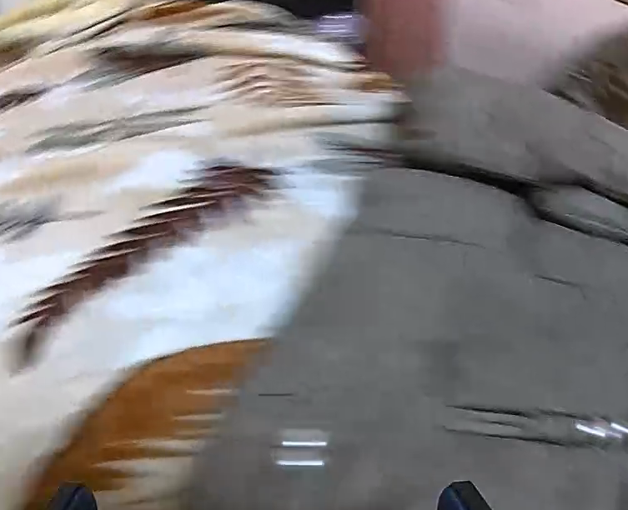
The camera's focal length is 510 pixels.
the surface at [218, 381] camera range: 21.1 cm.
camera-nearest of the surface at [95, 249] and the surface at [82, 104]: The surface at [95, 249].
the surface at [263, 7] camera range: 64.4 cm.
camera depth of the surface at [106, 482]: 16.1 cm.
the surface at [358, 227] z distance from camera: 27.8 cm.
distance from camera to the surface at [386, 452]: 16.3 cm.
